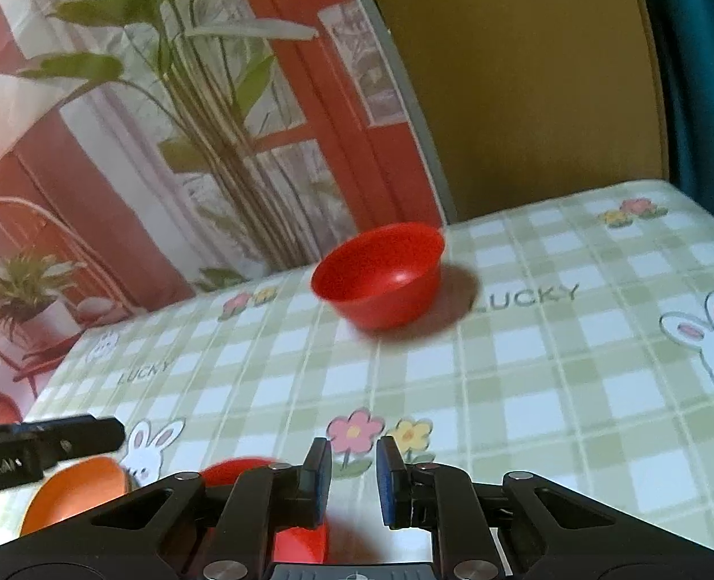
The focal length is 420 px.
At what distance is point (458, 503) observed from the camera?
7.5 centimetres

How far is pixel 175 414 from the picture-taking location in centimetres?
36.4

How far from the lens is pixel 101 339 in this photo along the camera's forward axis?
1.981ft

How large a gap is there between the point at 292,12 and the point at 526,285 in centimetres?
36.1

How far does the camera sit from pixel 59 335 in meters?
0.688

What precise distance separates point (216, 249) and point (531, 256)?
0.417 metres

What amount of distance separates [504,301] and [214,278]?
440mm

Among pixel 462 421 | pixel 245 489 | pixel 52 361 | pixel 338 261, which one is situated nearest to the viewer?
pixel 245 489

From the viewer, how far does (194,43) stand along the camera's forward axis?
397 mm

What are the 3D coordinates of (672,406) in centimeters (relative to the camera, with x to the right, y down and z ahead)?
(18.5, 6.1, 19.4)

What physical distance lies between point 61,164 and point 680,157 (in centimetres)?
80.1

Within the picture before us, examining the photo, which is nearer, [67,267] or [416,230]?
[416,230]

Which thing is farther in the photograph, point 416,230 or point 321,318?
point 321,318

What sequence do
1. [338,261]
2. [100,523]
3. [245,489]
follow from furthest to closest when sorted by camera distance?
[338,261], [245,489], [100,523]

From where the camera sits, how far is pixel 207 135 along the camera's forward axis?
469 millimetres

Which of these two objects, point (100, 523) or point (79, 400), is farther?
point (79, 400)

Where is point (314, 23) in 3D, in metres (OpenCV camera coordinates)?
(-0.043, -0.286, 0.390)

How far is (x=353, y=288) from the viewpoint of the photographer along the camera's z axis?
396mm

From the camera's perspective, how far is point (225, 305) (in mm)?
515

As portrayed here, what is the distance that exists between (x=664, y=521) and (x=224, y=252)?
1.895 feet

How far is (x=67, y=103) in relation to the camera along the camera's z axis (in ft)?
1.384

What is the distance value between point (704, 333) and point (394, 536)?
0.245 metres

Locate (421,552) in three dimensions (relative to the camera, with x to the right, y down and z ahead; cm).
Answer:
(3.4, 13.4, 18.9)
